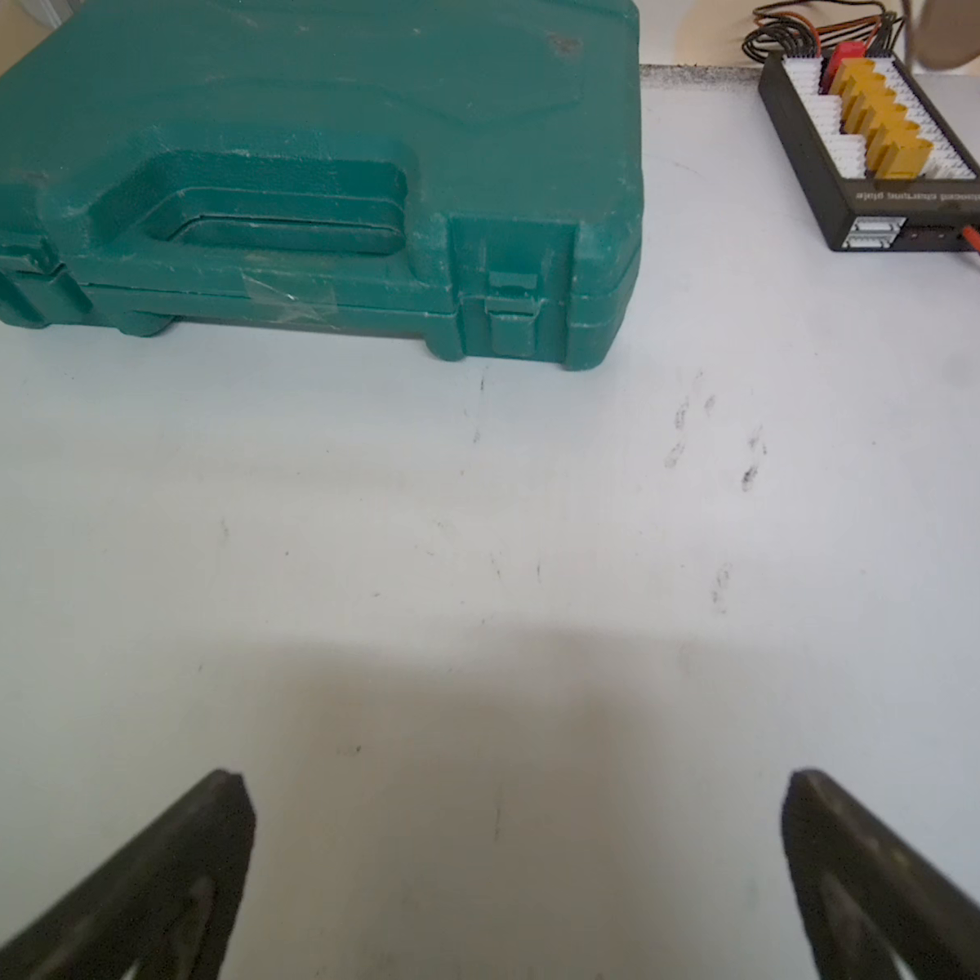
how far away is the black connector board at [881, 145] from the camera in this shot
9.3 inches.

how far up or down should you move the gripper, in its own frame, to line up on the black connector board?
4.1 inches up.

Tell me whether the jaws would still fall short of the green plastic case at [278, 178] once pushed 8 inches along their axis. Reply YES or NO.
NO.

Looking at this wrist-camera photo, should the end effector go up or down to be pointed right at the green plastic case?
Up.

